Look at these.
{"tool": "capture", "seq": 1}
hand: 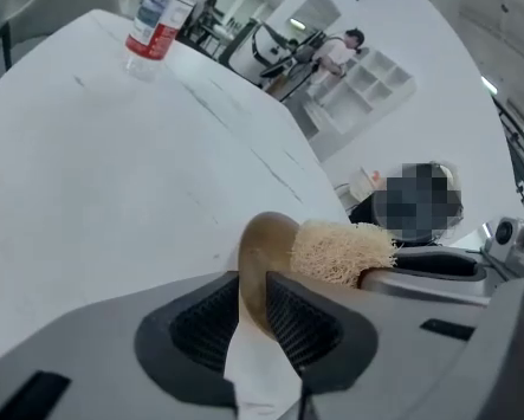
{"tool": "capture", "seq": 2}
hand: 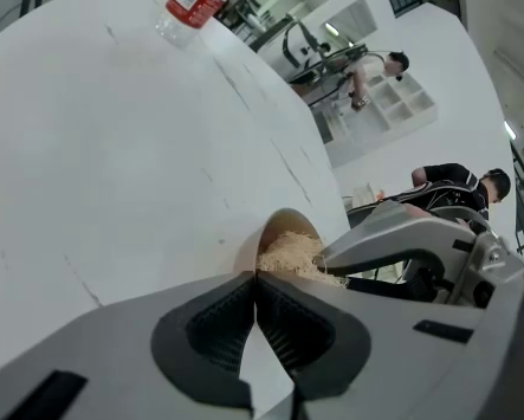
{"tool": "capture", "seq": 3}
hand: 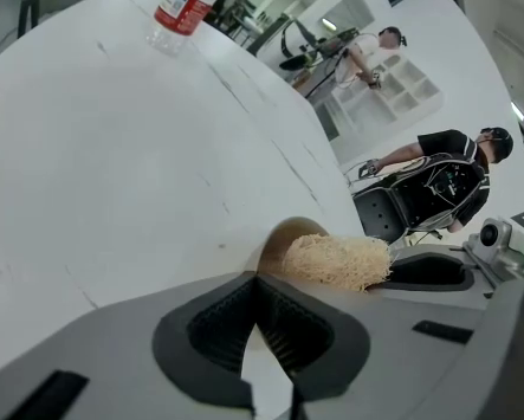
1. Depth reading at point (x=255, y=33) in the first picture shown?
It's roughly 1.75 metres from the lens.
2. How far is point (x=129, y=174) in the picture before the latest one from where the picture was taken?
0.11 metres or so.
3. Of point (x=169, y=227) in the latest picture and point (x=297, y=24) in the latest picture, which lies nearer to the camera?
Going with point (x=169, y=227) in the latest picture.
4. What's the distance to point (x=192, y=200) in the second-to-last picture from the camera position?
0.14 metres or so.
